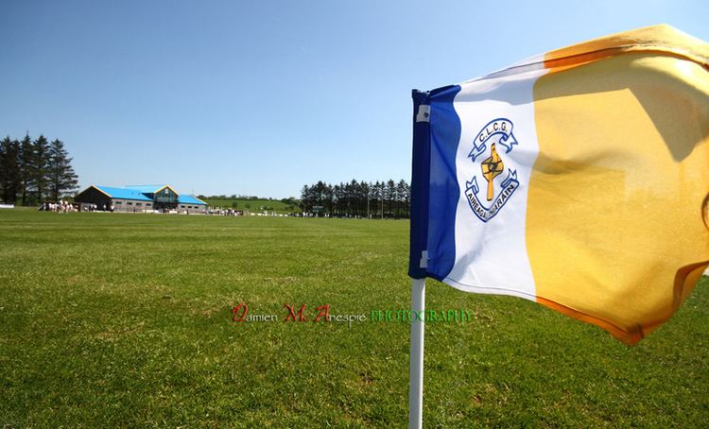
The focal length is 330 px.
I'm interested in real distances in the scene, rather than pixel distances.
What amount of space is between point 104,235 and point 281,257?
13.5 metres

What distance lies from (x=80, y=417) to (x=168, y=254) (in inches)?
439

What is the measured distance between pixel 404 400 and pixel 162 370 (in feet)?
9.49

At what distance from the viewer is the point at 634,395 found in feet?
11.8

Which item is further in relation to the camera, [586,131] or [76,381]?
[76,381]

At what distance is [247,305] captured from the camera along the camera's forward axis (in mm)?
6629

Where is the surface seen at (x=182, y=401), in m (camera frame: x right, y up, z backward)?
(-1.77, -1.93, -3.39)

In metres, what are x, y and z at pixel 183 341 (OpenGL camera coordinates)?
(-2.51, -1.87, -4.82)

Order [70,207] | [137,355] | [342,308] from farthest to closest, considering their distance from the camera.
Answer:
[70,207], [342,308], [137,355]

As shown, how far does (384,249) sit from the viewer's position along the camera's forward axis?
55.9 feet

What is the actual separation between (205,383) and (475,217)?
355 centimetres

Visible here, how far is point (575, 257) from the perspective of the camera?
1.51 metres

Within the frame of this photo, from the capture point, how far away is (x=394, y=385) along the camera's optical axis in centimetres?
378

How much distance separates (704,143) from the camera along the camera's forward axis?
1133mm

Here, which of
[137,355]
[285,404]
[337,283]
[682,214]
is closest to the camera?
[682,214]

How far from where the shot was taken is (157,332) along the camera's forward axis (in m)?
5.15

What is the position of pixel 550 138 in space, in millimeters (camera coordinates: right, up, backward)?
(952, 369, -1592)

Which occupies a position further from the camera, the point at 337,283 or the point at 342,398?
the point at 337,283

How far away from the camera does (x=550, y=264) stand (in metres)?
1.61

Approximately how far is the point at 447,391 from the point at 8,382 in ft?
15.9

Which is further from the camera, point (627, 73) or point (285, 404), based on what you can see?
point (285, 404)

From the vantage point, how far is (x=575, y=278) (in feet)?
4.92

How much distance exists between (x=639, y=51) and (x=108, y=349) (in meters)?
6.04
